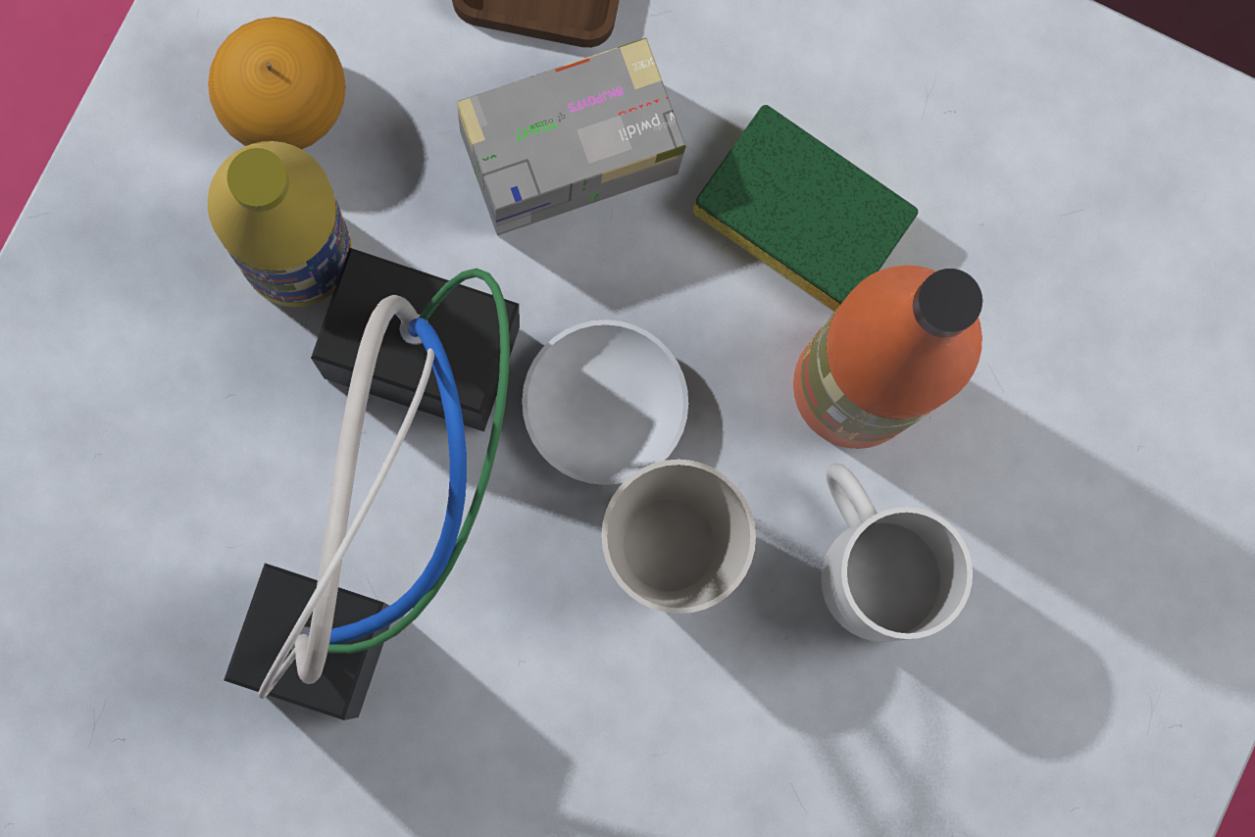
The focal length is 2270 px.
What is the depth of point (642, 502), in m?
1.317
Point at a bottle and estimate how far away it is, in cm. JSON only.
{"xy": [890, 355], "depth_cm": 112.7}
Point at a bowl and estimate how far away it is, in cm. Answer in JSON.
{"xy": [604, 401], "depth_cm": 133.9}
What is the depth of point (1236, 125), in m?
1.381
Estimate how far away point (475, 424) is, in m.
1.314
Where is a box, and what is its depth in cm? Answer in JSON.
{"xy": [571, 136], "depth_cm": 128.6}
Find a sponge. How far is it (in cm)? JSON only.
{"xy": [803, 208], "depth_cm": 132.9}
